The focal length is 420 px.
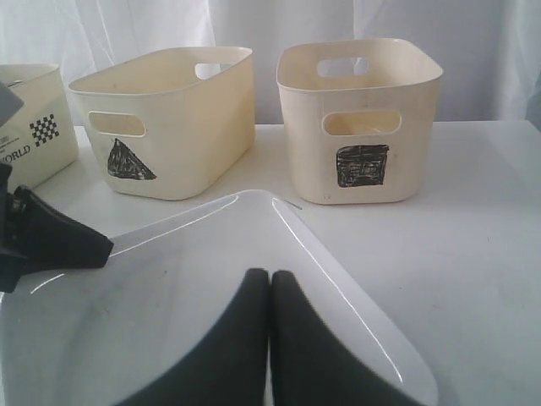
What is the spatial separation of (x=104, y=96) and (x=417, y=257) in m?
0.36

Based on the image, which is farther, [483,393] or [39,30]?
[39,30]

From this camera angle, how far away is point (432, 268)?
0.38m

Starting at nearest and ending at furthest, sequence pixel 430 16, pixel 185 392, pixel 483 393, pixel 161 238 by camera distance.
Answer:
1. pixel 185 392
2. pixel 483 393
3. pixel 161 238
4. pixel 430 16

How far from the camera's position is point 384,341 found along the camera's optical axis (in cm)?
31.4

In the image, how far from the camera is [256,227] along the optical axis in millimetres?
461

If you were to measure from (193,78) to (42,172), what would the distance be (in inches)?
10.50

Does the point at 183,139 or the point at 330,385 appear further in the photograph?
the point at 183,139

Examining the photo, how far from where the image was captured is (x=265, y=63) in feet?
2.43

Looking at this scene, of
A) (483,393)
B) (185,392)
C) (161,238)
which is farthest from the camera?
(161,238)

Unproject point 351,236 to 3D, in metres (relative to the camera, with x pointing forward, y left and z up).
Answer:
(0.430, -0.085, -0.054)

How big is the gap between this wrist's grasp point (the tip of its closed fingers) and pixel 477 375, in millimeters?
236

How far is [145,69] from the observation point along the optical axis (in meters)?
0.61

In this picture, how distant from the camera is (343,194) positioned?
468 millimetres

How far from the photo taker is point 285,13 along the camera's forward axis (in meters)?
0.70

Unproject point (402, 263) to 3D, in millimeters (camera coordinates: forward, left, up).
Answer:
(385, -123, -73)

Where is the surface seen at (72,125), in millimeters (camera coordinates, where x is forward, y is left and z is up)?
(624, 292, 87)

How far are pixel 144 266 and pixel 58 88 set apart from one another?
0.31 meters

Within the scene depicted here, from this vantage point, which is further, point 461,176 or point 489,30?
point 489,30

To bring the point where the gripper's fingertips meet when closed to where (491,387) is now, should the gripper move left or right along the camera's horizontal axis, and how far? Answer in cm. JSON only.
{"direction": "right", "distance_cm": 14.6}

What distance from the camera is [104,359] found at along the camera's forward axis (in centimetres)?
32.2

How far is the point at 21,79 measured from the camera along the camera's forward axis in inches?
22.88

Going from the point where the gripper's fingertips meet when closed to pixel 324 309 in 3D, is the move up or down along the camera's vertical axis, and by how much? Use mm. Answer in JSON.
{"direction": "down", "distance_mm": 72}

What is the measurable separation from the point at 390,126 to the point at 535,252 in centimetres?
17.4

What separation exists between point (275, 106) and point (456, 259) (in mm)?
476

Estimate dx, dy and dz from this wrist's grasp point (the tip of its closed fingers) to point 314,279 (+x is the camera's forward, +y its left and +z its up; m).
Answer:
(0.258, -0.042, -0.054)

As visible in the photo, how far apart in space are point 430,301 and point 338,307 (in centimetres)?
7.5
